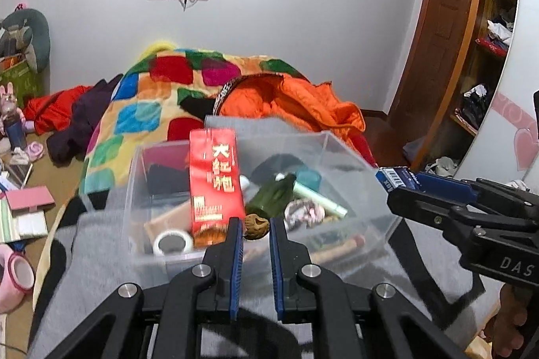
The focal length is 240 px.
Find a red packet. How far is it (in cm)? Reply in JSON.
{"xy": [215, 180], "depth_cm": 25.7}
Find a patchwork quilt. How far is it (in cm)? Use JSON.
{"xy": [147, 97], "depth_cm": 64.6}
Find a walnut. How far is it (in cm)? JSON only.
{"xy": [256, 225], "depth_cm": 12.9}
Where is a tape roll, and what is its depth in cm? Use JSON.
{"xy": [173, 244], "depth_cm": 20.7}
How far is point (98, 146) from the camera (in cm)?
51.3
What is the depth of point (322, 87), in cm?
75.5
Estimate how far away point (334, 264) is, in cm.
22.9
